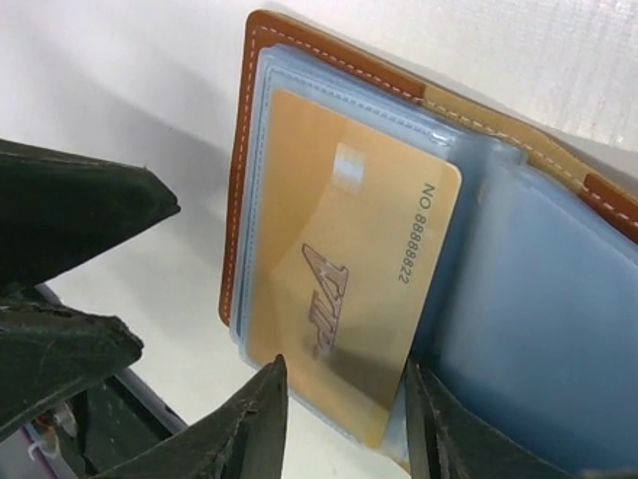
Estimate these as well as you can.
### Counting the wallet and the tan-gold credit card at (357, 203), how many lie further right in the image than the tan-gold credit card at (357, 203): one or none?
one

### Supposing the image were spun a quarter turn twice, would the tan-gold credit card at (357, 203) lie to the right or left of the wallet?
right

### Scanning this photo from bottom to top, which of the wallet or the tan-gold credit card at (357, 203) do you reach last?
the tan-gold credit card

